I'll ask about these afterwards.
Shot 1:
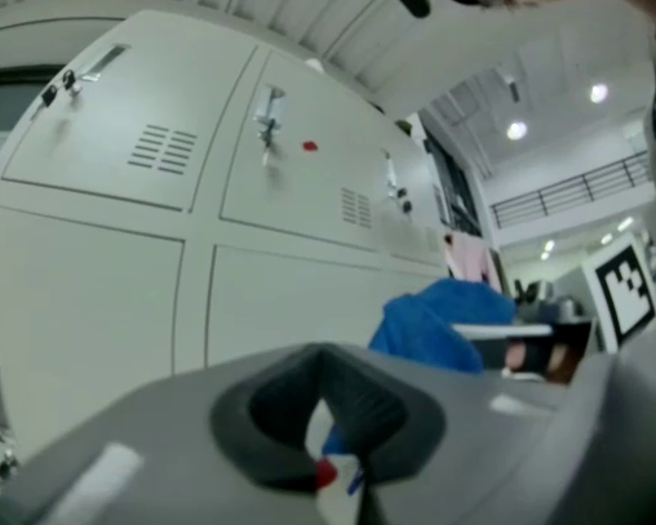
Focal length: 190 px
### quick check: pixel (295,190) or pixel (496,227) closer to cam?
pixel (295,190)

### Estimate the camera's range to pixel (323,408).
approx. 22.7 cm

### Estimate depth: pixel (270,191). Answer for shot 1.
approx. 23.3 cm

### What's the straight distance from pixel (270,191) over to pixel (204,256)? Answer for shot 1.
approx. 11.5 cm

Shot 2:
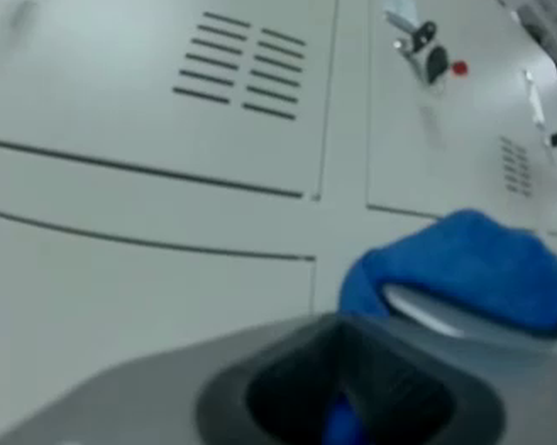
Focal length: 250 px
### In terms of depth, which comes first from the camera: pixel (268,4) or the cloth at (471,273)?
the cloth at (471,273)

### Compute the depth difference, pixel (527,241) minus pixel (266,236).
approx. -5.2 cm

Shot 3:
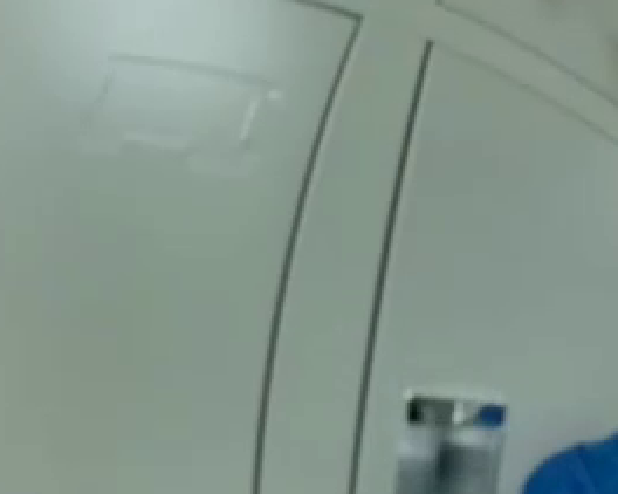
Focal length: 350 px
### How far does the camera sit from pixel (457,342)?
approx. 11.6 cm

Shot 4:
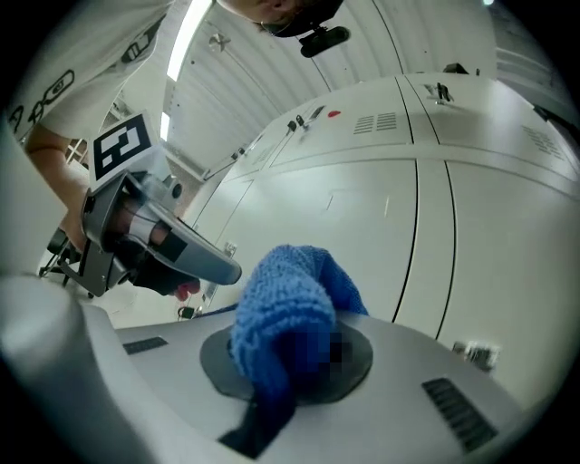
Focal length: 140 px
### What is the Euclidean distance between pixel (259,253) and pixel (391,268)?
approx. 14.1 cm

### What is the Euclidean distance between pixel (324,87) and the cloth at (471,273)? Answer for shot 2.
approx. 13.2 cm

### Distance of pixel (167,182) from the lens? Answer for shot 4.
approx. 11.0 cm

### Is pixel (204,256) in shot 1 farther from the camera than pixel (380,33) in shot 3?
yes

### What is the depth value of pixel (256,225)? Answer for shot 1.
approx. 21.6 cm

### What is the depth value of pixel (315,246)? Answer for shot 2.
approx. 13.4 cm

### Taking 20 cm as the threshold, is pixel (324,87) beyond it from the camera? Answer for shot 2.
no

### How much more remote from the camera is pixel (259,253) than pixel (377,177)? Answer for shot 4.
approx. 4.7 cm

